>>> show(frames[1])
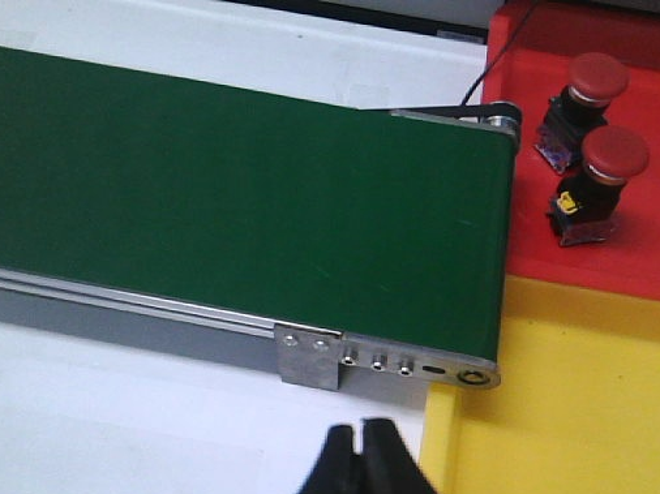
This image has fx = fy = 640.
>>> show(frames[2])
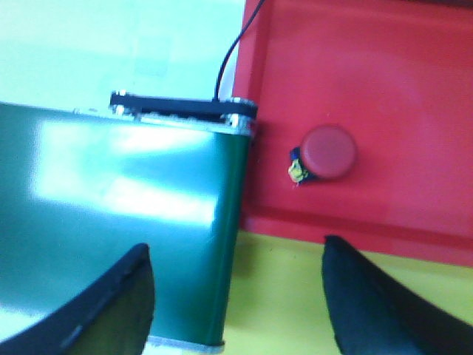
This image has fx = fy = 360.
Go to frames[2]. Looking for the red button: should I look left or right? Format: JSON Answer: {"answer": "right"}
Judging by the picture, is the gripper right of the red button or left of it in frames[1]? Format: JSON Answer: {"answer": "left"}
